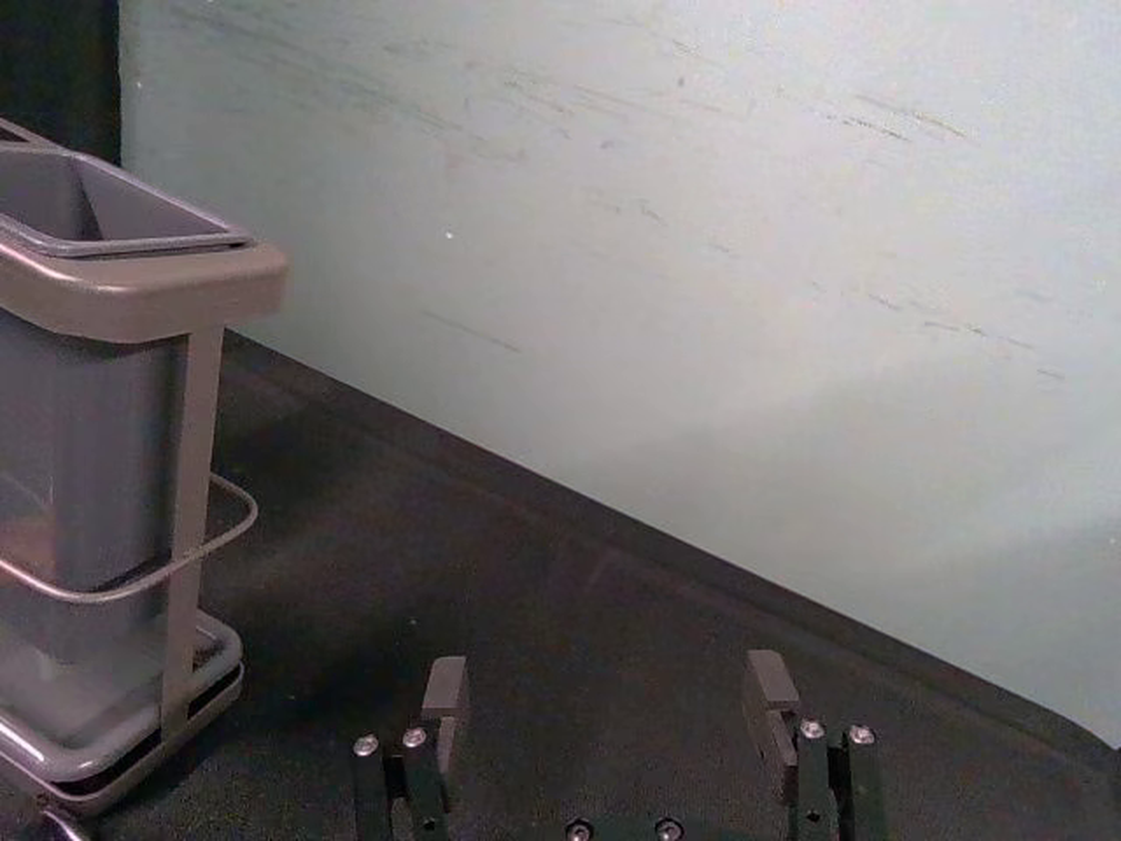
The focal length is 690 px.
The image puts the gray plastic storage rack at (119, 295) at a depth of 13.1 cm.
